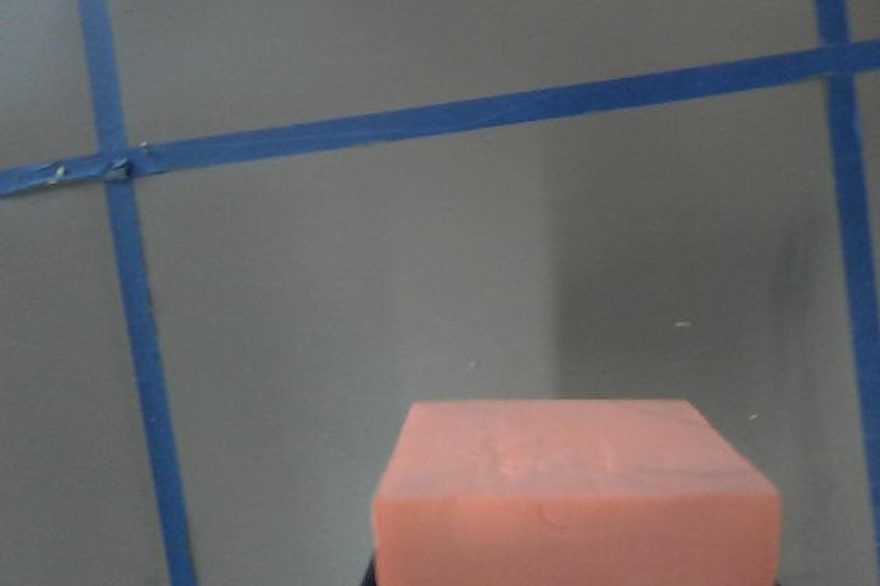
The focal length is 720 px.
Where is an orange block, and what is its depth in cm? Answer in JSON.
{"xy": [565, 530], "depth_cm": 10.4}
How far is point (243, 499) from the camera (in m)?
0.250
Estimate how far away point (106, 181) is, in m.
0.241
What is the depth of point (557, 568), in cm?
10.4
